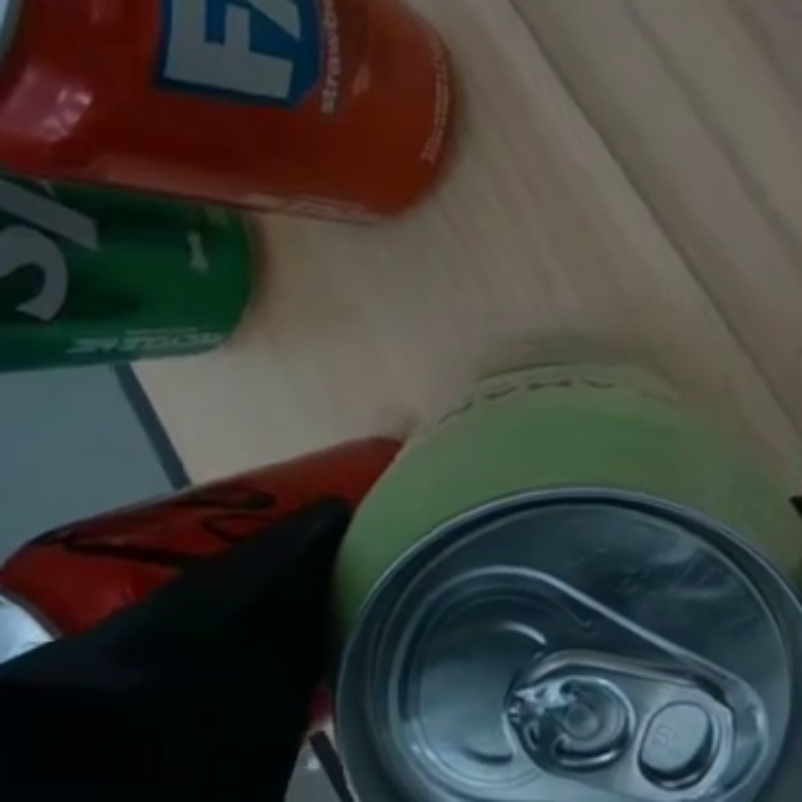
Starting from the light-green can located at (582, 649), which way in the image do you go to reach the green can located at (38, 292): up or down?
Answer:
up
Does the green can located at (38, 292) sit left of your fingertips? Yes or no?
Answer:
yes
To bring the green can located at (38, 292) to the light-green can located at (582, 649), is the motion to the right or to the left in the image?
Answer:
right
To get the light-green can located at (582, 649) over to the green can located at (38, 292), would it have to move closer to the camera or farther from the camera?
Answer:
farther
